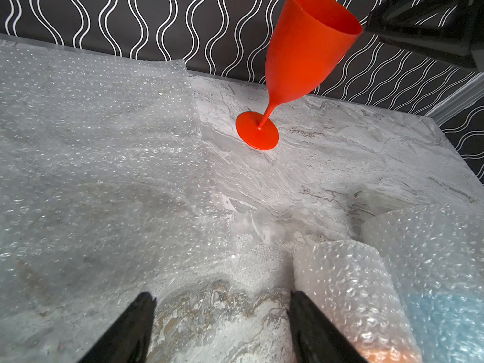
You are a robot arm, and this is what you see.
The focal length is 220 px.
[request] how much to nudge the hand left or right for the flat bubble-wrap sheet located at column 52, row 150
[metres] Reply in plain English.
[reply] For the fingers to line up with the flat bubble-wrap sheet located at column 52, row 150, the hand should shift 0.185 metres to the left.
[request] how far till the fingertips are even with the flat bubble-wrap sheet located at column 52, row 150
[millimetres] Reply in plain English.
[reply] Projected onto the approach axis, the distance from the fingertips to the flat bubble-wrap sheet located at column 52, row 150 comes to 162 millimetres.
